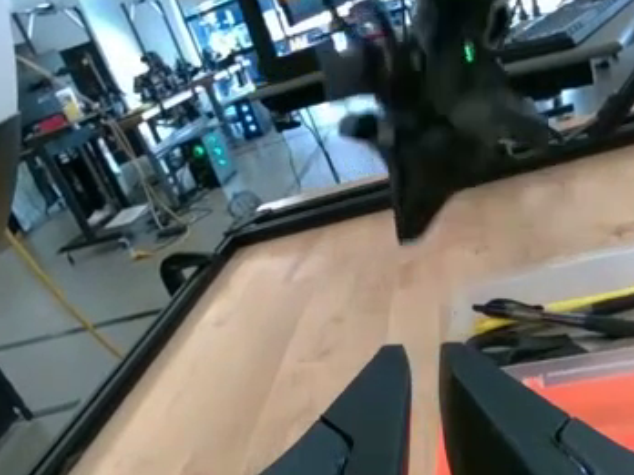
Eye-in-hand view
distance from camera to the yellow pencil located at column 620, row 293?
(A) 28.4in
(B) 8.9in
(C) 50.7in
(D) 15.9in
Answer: D
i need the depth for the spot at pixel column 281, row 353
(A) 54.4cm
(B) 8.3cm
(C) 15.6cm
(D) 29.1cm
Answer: A
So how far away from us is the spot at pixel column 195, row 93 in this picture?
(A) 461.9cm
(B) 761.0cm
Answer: A
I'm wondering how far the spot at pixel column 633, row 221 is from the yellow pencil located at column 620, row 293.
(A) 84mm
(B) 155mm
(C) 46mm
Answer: B
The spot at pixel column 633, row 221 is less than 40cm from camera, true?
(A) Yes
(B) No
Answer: B
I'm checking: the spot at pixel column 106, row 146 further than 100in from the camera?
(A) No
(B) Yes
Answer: B
